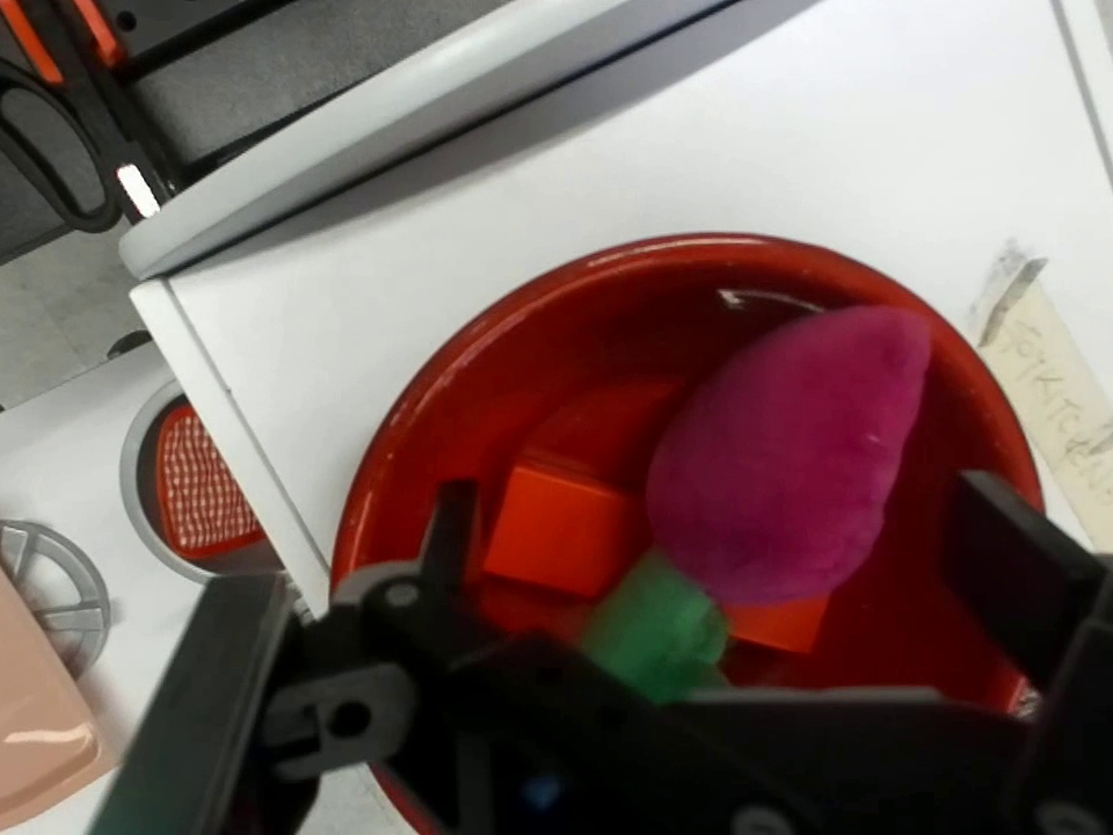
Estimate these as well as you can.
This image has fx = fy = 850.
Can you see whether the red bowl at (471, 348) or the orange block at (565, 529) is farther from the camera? the orange block
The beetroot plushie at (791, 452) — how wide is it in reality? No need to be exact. 5 cm
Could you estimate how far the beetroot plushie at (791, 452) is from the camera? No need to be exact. 17 cm
